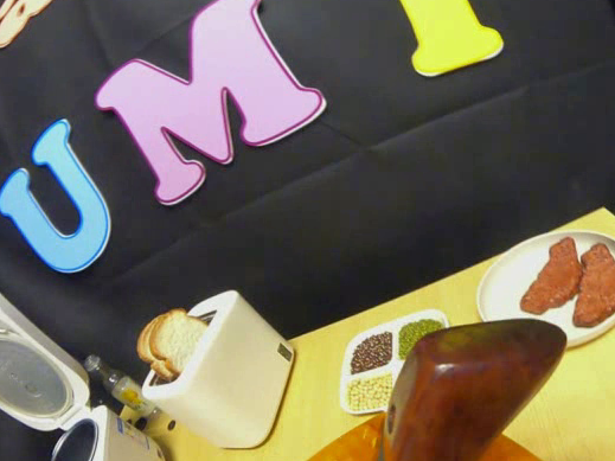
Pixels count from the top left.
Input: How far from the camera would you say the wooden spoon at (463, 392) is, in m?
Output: 0.059 m.
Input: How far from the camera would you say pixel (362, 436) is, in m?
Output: 0.114 m.
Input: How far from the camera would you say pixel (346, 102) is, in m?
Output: 0.580 m.
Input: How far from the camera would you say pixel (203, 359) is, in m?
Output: 0.444 m.
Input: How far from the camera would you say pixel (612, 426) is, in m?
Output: 0.199 m.
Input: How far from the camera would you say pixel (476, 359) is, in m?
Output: 0.059 m.
